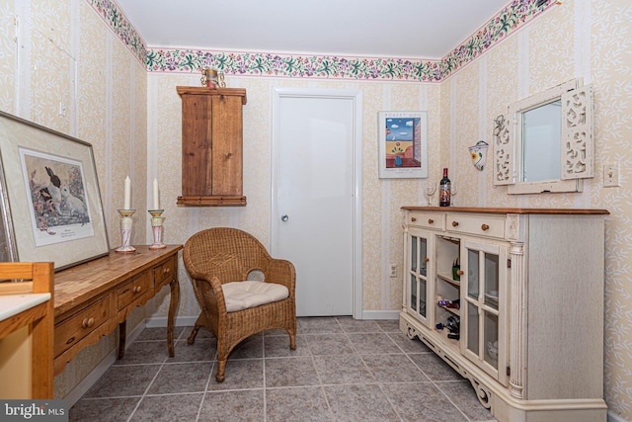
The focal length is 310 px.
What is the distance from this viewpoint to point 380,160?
305 cm

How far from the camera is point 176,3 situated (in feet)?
7.29

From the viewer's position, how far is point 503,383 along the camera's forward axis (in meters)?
1.59

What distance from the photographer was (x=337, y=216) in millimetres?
3092

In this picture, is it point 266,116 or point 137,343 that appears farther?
point 266,116

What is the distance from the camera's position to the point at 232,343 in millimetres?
2020

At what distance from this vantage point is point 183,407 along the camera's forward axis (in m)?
1.71

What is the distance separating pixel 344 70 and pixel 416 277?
2033 mm

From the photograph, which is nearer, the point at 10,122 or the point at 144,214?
the point at 10,122

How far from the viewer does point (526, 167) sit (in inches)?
80.7

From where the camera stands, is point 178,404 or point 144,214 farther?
point 144,214

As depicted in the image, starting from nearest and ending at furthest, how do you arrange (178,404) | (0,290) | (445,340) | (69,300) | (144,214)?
(0,290) → (69,300) → (178,404) → (445,340) → (144,214)

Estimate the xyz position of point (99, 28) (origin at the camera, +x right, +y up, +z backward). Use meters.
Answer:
(-1.40, 1.18, -2.03)

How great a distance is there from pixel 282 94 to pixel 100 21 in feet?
4.75

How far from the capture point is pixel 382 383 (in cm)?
194

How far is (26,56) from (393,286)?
9.94 feet

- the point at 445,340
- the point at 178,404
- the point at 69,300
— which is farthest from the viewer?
the point at 445,340

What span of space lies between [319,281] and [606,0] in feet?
8.93

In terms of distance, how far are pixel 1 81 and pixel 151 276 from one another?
3.60 feet

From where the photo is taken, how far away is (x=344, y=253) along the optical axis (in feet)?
10.2

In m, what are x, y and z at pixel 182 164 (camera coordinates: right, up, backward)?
(-1.12, 0.39, -2.62)

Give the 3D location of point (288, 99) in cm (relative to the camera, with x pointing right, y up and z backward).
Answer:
(-26, 108, -304)

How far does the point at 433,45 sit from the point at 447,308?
90.7 inches
